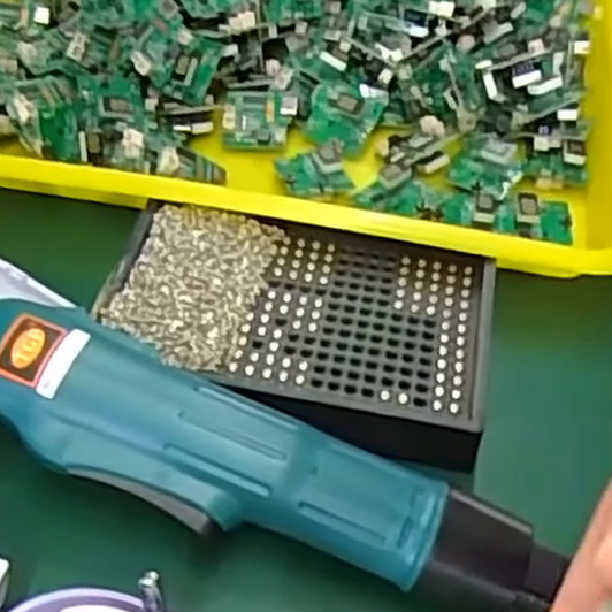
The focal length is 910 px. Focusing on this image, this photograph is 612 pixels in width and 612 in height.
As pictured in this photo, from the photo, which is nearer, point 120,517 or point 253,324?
point 120,517

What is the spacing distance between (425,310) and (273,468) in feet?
0.337

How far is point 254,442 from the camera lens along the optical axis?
267 mm

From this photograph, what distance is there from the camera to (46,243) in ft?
1.254

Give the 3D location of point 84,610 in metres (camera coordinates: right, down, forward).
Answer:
(-0.054, 0.075, 0.223)

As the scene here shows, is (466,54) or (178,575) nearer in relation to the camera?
(178,575)

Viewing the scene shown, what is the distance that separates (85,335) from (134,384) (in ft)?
0.071

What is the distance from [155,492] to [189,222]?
0.120 m

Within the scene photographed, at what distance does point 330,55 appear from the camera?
409mm

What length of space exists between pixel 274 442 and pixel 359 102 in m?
0.183

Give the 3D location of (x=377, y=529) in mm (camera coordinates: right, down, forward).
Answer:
(21, 64, 264)

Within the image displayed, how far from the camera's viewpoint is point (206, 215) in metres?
0.352

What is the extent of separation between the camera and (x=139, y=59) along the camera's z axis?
40.5 centimetres

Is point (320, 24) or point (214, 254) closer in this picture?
point (214, 254)

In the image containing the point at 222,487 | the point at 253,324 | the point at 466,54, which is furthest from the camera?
the point at 466,54

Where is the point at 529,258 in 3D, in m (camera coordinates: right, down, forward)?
(0.084, -0.018, 0.345)

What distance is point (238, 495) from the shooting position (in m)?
0.264

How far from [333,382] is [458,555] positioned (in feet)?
0.250

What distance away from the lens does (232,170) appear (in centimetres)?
39.7

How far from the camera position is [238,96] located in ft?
1.340

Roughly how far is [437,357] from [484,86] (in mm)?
147

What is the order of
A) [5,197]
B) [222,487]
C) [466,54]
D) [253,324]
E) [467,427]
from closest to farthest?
[222,487], [467,427], [253,324], [5,197], [466,54]

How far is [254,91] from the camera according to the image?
412 millimetres
